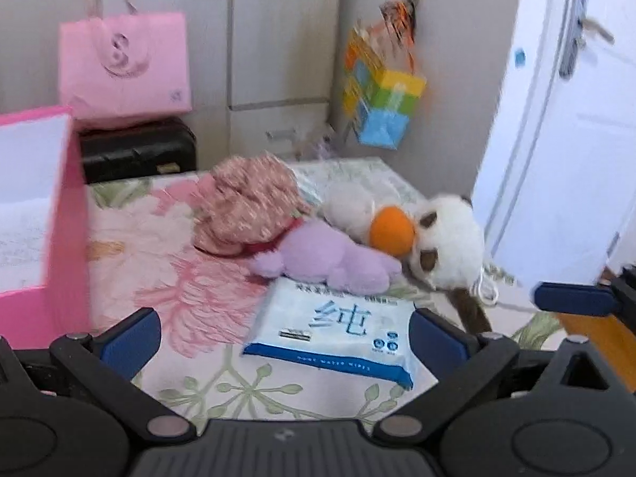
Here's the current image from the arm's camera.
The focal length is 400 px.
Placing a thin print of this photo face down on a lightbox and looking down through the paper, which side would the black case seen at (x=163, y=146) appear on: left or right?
right
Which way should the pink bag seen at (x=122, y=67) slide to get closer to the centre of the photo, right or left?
right
